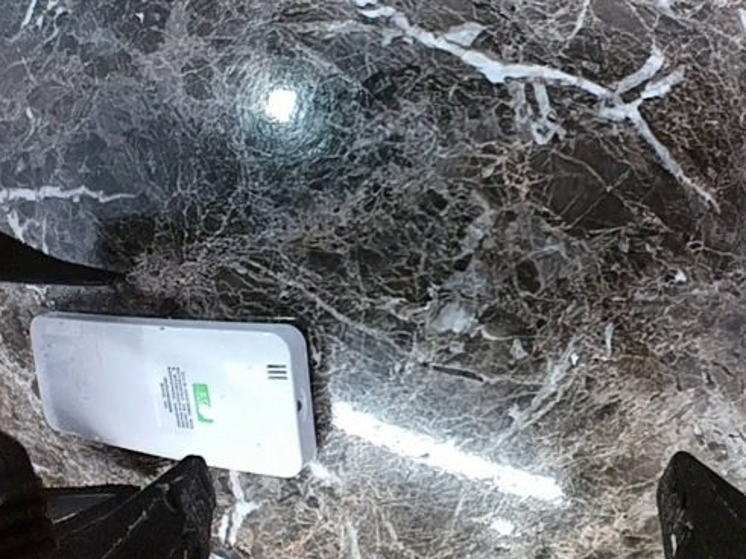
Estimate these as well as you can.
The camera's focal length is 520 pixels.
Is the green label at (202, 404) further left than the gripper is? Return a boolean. True
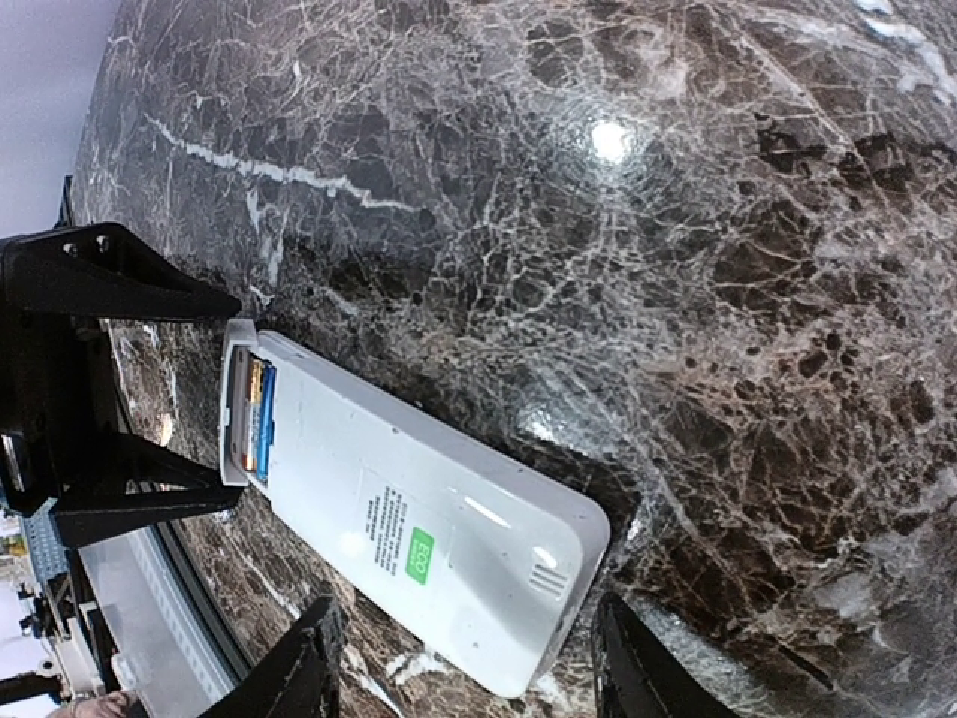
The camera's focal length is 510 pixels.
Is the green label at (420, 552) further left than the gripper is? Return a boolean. True
